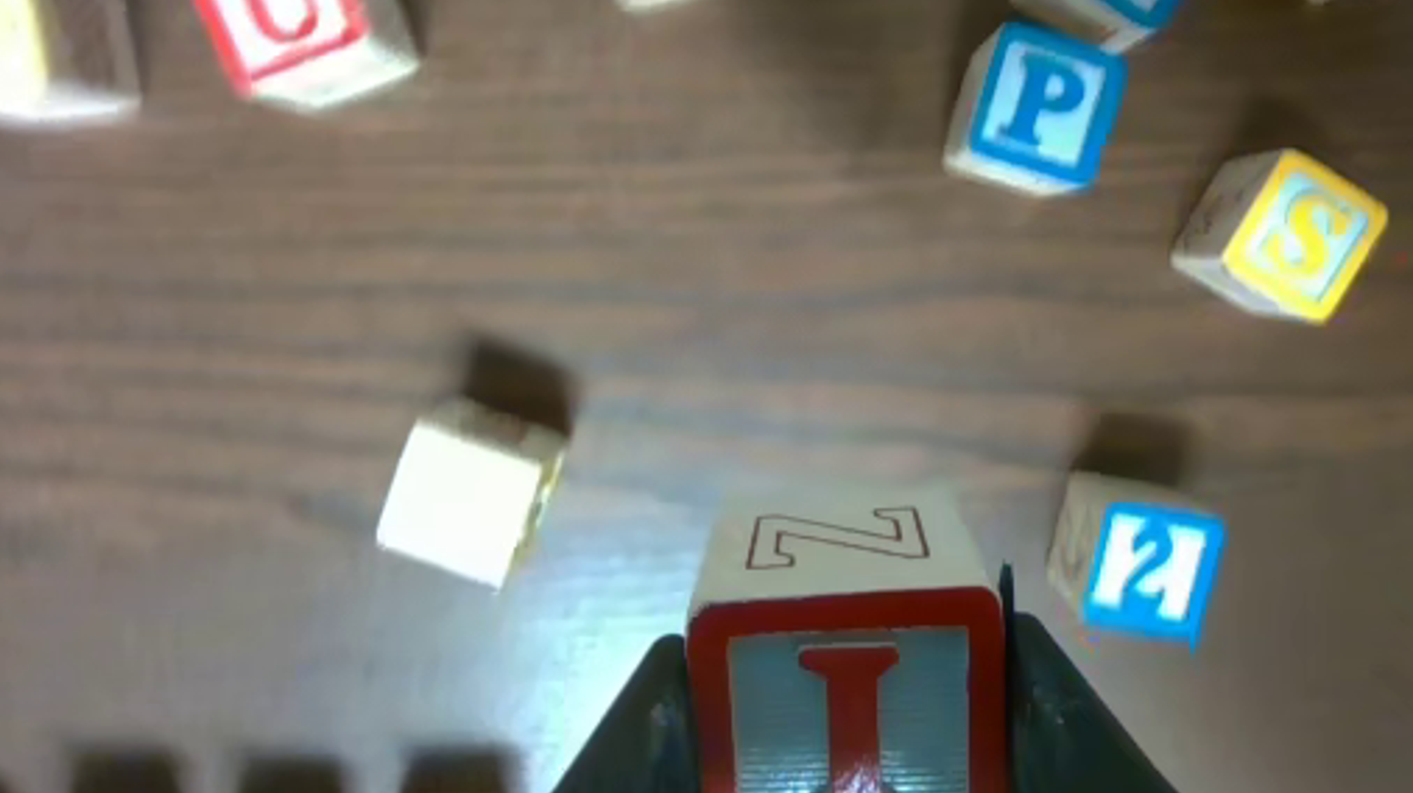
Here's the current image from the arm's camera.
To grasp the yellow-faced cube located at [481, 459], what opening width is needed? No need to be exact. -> roughly 0.03 metres
